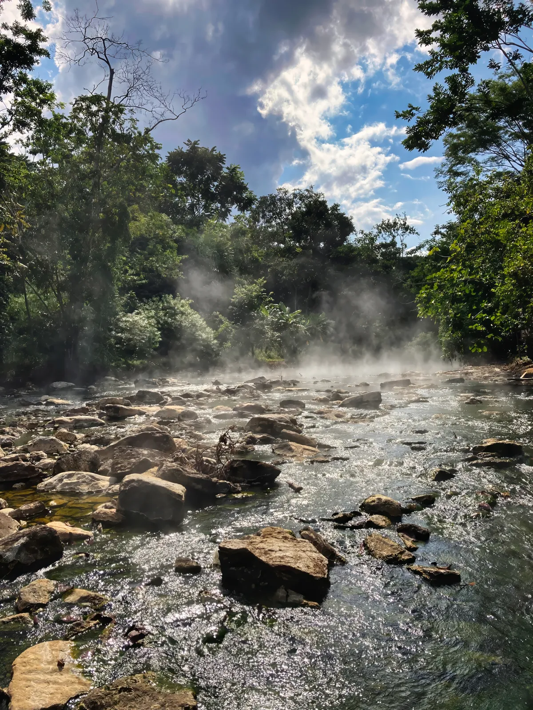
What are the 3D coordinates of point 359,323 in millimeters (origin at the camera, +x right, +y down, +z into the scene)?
(8519, -2853, 39219)

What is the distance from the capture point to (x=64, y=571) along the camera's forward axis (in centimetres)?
341

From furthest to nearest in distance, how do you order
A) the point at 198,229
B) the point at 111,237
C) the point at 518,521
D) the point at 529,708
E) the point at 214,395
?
the point at 198,229
the point at 111,237
the point at 214,395
the point at 518,521
the point at 529,708

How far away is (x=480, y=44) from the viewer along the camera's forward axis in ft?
37.5

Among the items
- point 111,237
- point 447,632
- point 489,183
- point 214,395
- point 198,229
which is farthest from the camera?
point 198,229

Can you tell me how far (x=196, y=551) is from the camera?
12.4 ft

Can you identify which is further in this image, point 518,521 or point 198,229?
point 198,229

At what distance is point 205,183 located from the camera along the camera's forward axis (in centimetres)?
4156

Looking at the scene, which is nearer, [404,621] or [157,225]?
[404,621]

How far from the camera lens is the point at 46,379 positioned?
19875 mm

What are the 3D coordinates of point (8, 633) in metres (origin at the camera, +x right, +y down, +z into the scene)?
(-1.59, 1.71, 2.65)

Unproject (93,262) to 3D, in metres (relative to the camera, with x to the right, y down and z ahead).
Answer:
(-8.29, -4.45, 20.69)

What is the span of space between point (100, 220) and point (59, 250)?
94.6 inches

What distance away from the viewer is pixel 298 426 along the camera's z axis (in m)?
8.76

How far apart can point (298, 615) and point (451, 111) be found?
12.8 metres

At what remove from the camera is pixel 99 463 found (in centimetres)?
615

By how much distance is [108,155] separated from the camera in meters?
20.4

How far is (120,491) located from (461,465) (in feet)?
15.0

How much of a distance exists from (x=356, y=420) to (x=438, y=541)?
19.6 ft

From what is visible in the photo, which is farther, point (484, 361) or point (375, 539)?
point (484, 361)

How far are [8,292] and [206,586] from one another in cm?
2018

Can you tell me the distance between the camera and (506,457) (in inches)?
251

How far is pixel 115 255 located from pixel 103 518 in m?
19.5
